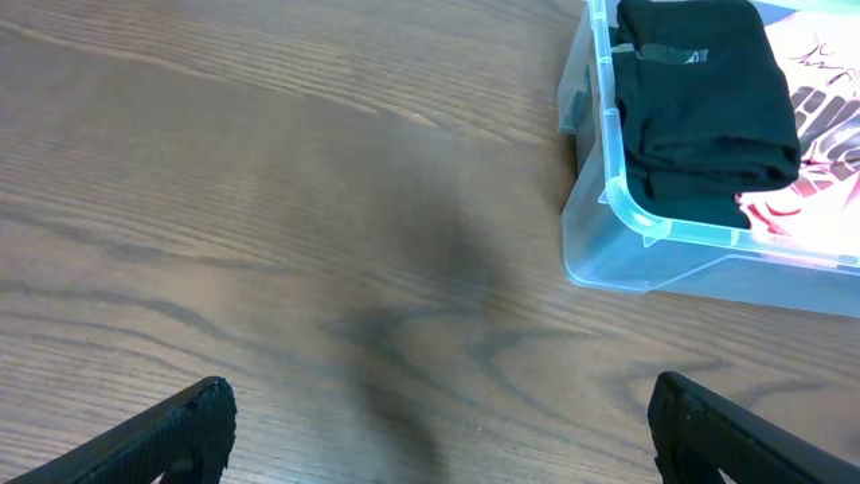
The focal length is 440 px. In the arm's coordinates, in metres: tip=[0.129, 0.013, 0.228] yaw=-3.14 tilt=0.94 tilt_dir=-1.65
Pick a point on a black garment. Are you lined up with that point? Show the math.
Black garment: at (712, 147)
Spot straight below the gripper: (393, 445)
Gap right in the picture ≈ 0.192 m
Gap up in the picture ≈ 0.172 m
Picture right, in the arm's axes = (cos(yaw), sin(yaw)) = (cos(-3.14), sin(-3.14)) = (-1.000, -0.002)
Picture up, in the arm's axes = (-sin(yaw), cos(yaw)) = (0.002, -1.000)
Move = gap right · picture right + gap up · picture up = 0.192 · (-1.000, -0.002) + 0.172 · (0.002, -1.000) = (-0.192, -0.172) m
Goal = tip + move = (0.129, 0.013) + (-0.192, -0.172) = (-0.063, -0.159) m
Distance to move = √((-0.192)² + (-0.172)²) = 0.258 m
Lined up (within 0.02 m)? 0.258 ≥ 0.02, so no
